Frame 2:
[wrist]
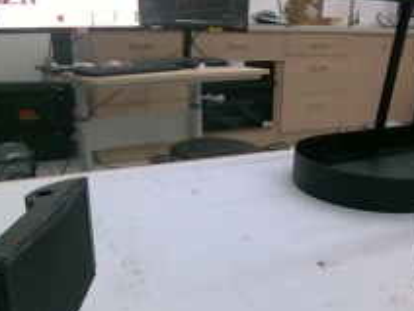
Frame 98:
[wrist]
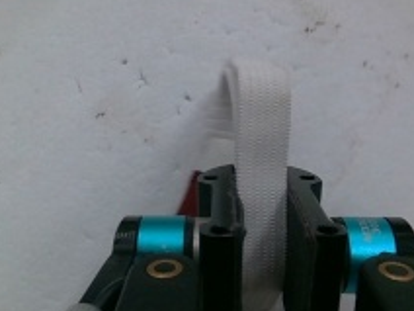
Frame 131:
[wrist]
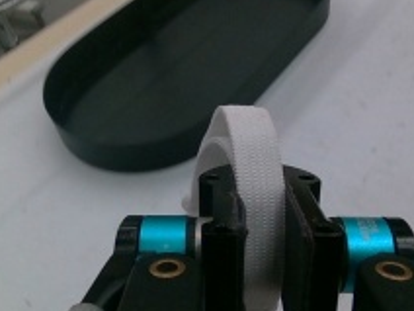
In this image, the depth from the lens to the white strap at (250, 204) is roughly 9 cm.
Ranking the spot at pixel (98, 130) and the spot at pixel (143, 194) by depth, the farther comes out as the spot at pixel (98, 130).
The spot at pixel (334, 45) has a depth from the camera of 37 cm.
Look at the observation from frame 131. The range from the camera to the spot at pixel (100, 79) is 38 cm.
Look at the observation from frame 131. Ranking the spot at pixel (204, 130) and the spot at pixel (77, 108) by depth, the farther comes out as the spot at pixel (77, 108).
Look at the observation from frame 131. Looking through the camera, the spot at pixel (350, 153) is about 29 cm away.
